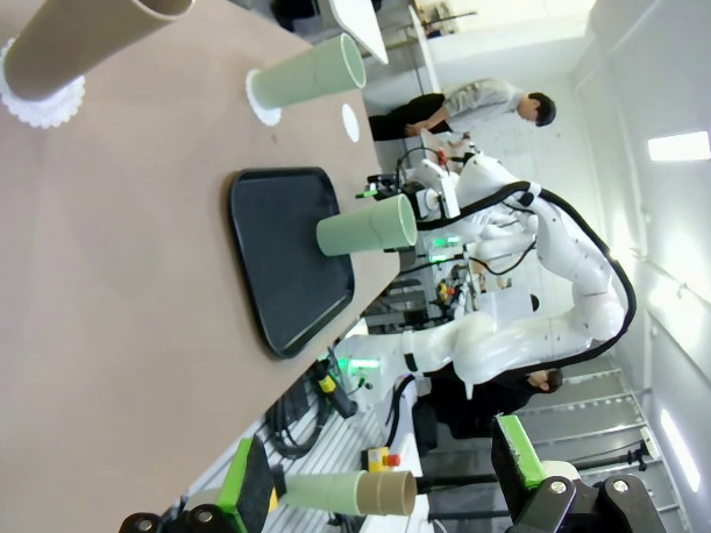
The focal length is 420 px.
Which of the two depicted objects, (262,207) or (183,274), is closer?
(183,274)

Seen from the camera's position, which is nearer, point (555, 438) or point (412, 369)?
point (412, 369)

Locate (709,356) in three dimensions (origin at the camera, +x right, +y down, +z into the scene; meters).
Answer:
(2.581, 0.636, 2.262)

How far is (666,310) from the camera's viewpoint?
2.985m

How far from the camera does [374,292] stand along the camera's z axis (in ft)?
3.171

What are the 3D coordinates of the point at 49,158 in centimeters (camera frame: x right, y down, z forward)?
(-25.2, -9.1, 27.8)

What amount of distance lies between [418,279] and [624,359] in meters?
3.097

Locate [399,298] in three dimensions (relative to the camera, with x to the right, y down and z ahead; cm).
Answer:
(30.0, 21.6, 286.1)

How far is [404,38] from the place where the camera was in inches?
147.40

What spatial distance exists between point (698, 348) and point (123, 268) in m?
3.566

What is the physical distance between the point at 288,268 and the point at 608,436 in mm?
3998

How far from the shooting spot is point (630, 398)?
3.650m

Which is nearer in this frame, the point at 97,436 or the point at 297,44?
the point at 97,436

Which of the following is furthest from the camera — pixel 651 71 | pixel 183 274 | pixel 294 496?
pixel 651 71

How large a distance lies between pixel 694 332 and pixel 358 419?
116.17 inches

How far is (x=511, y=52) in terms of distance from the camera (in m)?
3.486

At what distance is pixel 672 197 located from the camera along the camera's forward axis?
105.97 inches

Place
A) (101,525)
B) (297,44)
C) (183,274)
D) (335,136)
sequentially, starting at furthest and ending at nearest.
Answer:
(335,136) > (297,44) > (183,274) > (101,525)

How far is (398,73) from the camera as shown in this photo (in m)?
3.848

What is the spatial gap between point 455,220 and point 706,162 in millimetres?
2603

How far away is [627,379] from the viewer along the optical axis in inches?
152.96

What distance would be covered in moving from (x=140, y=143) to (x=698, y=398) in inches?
145.82

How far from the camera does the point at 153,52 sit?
0.403 m
